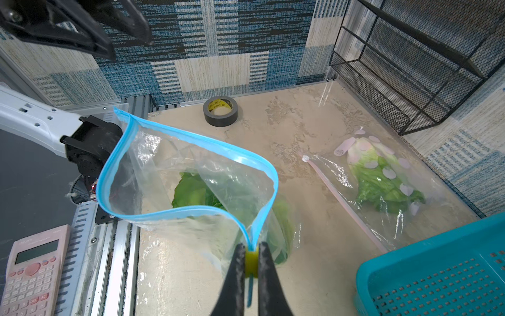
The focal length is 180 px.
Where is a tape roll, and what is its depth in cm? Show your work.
Location: (221, 101)
Endpoints: (203, 111), (237, 111)
Span in pixels = 237 - 203 = 34 px
Actual span ~ 10.3 cm
Depth = focal length * actual span / span in pixels = 180 * 10.3 / 34 = 54.5 cm
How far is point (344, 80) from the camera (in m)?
0.718
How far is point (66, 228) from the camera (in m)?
0.342
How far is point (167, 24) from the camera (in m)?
0.496
